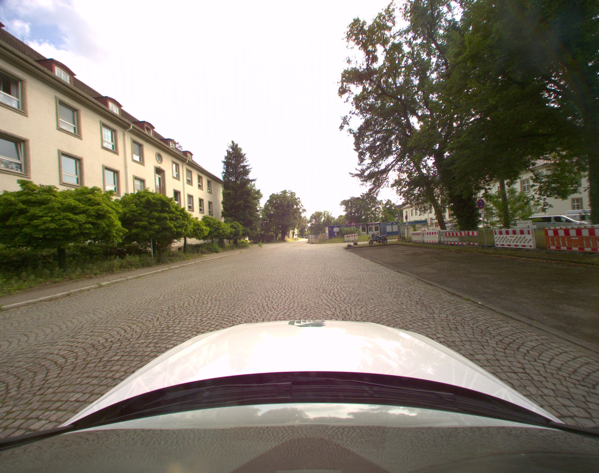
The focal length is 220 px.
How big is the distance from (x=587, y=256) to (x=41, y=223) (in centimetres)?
2060

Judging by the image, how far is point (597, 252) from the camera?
805cm

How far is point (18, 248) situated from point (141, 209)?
5410 millimetres

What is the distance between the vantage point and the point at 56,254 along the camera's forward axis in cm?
1267

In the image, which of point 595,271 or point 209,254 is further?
point 209,254

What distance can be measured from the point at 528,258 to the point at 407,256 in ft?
16.2

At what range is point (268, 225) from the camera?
72319 millimetres

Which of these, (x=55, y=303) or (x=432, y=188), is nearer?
(x=55, y=303)

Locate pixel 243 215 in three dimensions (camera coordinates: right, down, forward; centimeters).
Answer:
(-976, -310, 3612)

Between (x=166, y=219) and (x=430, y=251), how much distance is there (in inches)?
690

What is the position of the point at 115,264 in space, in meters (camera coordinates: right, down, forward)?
(-10.18, 1.57, 12.14)

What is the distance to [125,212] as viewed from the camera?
45.6 ft

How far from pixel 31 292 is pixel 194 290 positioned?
267 inches

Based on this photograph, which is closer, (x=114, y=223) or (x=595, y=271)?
(x=595, y=271)

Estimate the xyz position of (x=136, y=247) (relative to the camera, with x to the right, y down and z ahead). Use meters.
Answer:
(-12.84, 0.97, 17.21)

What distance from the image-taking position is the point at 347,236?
114 feet

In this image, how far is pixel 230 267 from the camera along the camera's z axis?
38.6 ft

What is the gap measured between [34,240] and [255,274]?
9.17 metres

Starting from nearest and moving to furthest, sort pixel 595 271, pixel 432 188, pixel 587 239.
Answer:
1. pixel 595 271
2. pixel 587 239
3. pixel 432 188

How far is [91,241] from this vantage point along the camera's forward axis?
36.2 ft

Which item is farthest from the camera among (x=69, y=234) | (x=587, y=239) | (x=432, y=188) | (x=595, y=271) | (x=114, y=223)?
(x=432, y=188)

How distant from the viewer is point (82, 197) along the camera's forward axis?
10.5 m

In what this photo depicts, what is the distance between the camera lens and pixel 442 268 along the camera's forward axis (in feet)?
28.1
